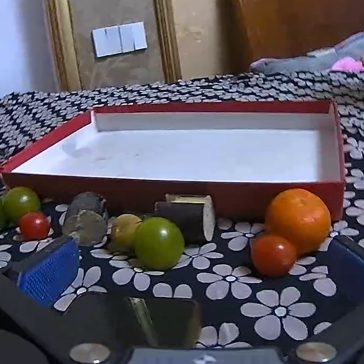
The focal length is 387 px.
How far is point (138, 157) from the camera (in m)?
0.417
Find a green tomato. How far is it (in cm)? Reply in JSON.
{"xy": [159, 244], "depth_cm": 23.2}
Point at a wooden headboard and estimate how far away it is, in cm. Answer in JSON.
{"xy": [300, 11], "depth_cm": 143.3}
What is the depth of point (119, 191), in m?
0.298
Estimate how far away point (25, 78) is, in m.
1.133
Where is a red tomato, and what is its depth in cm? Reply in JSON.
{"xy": [273, 254], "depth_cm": 21.3}
